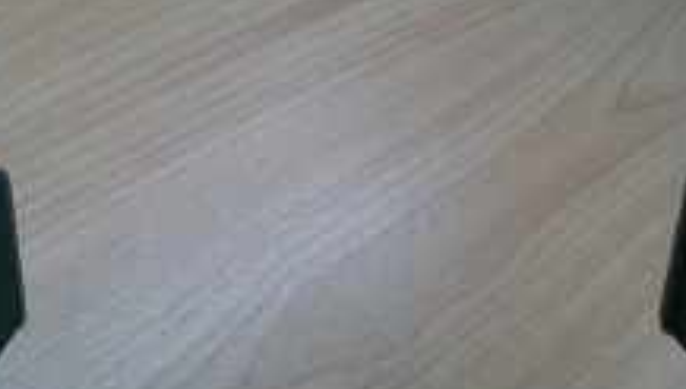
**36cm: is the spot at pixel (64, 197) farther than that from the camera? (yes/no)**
No.

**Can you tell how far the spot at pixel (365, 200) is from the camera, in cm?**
16.3cm.

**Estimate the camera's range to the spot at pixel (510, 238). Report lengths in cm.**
16.2cm.

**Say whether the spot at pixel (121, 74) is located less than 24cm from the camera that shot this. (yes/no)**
Yes.

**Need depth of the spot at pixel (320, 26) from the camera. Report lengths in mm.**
198mm.

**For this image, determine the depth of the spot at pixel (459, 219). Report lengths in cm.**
16.4cm.

